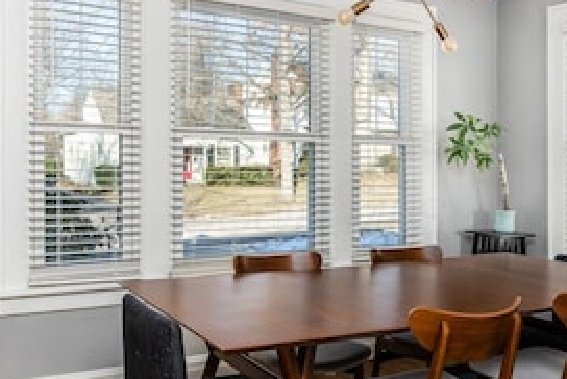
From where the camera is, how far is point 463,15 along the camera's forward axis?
15.6 ft

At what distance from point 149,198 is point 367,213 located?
146 centimetres

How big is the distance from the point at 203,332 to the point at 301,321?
11.7 inches

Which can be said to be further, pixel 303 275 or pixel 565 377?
pixel 303 275

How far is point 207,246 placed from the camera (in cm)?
389

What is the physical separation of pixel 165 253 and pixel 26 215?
74 cm

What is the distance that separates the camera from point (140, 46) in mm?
3650

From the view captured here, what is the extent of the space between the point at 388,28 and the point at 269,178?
1282 millimetres

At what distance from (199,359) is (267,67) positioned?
172 centimetres

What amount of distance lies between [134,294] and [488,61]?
341cm

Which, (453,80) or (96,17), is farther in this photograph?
(453,80)

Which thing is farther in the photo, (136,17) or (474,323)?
(136,17)

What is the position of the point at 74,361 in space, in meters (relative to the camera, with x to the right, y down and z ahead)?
(-1.06, 0.88, 3.50)

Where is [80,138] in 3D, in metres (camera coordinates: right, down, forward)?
(-1.02, -0.25, 3.52)

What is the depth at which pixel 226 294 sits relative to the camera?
2.42 metres

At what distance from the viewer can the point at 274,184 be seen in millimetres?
4092

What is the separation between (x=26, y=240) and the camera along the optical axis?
336 centimetres

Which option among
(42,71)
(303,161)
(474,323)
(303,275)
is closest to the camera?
(474,323)

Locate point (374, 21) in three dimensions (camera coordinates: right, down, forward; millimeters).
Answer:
(578, -1054, 4336)

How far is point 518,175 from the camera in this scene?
15.5ft

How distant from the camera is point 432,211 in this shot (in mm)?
4563

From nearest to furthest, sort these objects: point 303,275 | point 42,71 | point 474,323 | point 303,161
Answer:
point 474,323 < point 303,275 < point 42,71 < point 303,161

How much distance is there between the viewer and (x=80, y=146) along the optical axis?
3.53m
